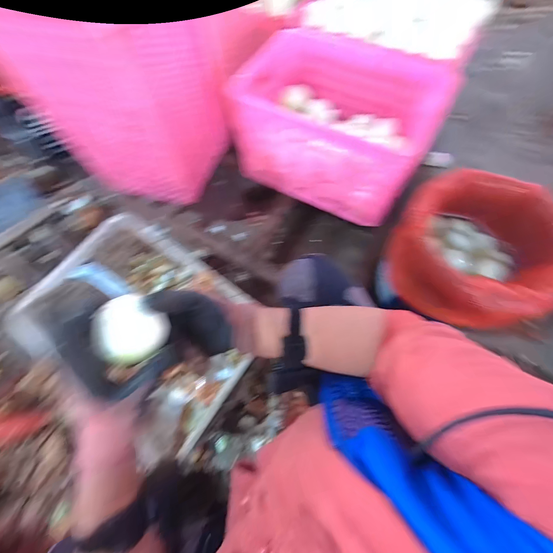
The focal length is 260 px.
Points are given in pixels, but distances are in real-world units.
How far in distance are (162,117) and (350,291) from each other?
617 millimetres

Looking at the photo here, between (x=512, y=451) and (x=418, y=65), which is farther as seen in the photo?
(x=418, y=65)

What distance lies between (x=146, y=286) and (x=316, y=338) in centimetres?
57.9

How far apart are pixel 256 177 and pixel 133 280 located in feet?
1.64

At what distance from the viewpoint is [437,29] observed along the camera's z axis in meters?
0.71

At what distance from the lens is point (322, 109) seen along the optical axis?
0.87 meters

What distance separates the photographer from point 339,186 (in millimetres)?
768

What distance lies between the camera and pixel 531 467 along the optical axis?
139 mm

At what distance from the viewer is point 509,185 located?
0.56 m

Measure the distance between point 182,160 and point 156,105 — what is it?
0.16m

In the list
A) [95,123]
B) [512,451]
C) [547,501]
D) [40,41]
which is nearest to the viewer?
[547,501]

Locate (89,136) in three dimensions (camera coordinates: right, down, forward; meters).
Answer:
(-0.521, -0.388, 0.710)

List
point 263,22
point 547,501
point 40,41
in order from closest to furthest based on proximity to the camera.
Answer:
1. point 547,501
2. point 40,41
3. point 263,22

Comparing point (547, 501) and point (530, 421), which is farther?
point (530, 421)

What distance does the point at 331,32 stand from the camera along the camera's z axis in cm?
74.0

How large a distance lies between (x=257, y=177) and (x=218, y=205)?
39.1 cm

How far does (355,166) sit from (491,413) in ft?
2.11

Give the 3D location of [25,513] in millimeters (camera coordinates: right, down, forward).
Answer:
(-607, 574, 619)

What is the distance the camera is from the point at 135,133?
0.66 metres

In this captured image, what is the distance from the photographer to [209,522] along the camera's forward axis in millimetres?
368

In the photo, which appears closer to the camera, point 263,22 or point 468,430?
point 468,430

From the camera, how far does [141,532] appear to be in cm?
27.5

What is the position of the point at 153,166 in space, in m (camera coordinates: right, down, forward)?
(-0.365, -0.327, 0.756)
